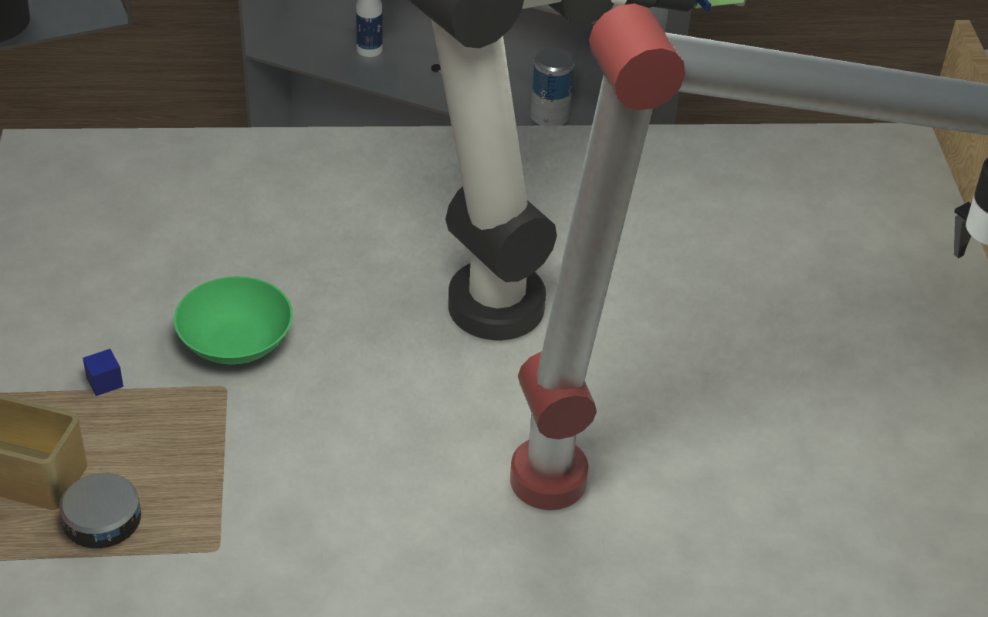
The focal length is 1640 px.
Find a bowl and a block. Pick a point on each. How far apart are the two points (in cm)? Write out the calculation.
Bowl: at (233, 319), depth ≈ 204.7 cm
Block: at (103, 372), depth ≈ 193.1 cm
Offset in the image plane ≈ 14.8 cm
Depth offset = 204.7 - 193.1 = 11.6 cm
Distance = sqrt(offset in the image plane^2 + depth offset^2) = sqrt(14.8^2 + 11.6^2) = 18.8 cm
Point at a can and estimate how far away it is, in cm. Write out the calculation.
Location: (100, 510)
Edge pixels: (61, 518), (139, 503)
Size in the image = sqrt((139 - 61)^2 + (518 - 503)^2) = 79 px
Actual size ≈ 8.3 cm
Distance = focal length * actual size / size in the image = 1640 * 8.3 / 79 = 172.3 cm
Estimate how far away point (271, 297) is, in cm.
204.0
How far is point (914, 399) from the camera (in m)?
2.001
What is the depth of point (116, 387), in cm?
195.6
